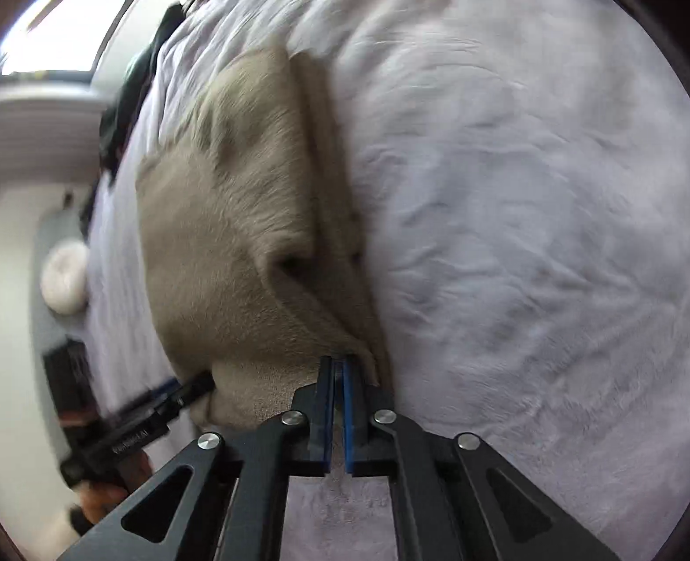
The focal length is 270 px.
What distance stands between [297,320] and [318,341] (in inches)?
0.57

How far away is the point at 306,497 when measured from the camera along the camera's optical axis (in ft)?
0.472

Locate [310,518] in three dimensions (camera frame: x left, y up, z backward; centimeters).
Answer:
(2.4, -17.6, -14.1)

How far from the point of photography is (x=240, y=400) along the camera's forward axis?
152 mm

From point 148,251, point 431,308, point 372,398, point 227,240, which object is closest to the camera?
point 372,398

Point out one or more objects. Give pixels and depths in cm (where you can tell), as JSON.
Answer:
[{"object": "white round cushion", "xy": [66, 277]}, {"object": "bright window", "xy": [50, 35]}, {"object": "garment", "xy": [240, 215], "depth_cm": 14.4}]

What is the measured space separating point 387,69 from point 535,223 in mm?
117

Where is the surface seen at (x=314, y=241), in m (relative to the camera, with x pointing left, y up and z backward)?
(0.015, 0.019, -0.129)

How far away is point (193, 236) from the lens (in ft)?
0.559

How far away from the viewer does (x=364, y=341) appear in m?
0.127

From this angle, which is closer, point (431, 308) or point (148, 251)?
point (431, 308)

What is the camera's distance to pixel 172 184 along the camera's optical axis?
7.59 inches

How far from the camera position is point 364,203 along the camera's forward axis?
135mm

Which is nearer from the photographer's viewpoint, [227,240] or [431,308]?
[431,308]

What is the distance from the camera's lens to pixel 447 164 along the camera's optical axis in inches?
4.42

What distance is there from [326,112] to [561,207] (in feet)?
0.458

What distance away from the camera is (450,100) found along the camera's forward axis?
4.24 inches
